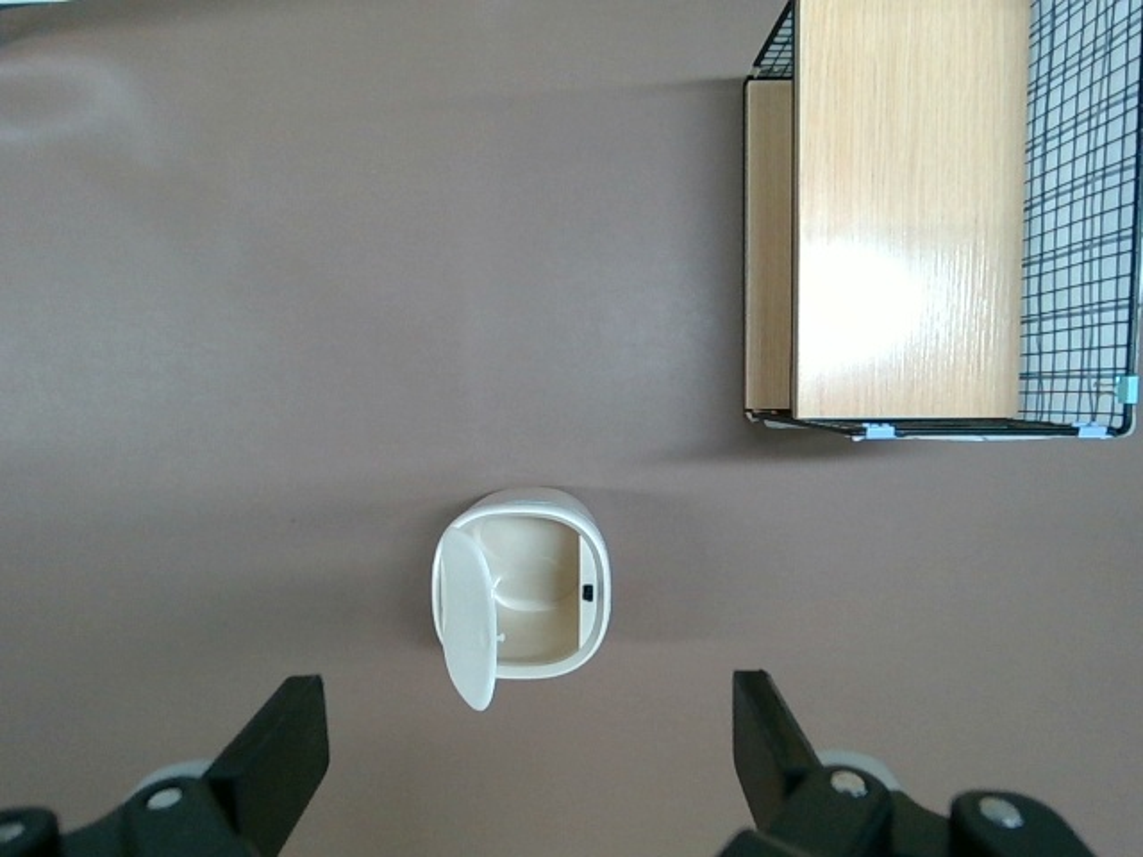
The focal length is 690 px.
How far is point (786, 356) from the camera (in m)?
0.615
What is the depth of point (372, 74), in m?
0.620
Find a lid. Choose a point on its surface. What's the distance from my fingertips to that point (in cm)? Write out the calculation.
Where the fingertips would meet: at (536, 666), depth: about 15.5 cm
Lid: at (467, 579), depth: about 50.9 cm
Forward = object depth - fingertip depth = 50.9 - 15.5 = 35.4 cm
Right of the fingertips: about -7.3 cm
Down from the fingertips: about 5.7 cm
Distance = sqrt(forward^2 + right^2 + down^2) = sqrt(35.4^2 + (-7.3)^2 + 5.7^2) = 36.6 cm
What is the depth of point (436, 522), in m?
0.645
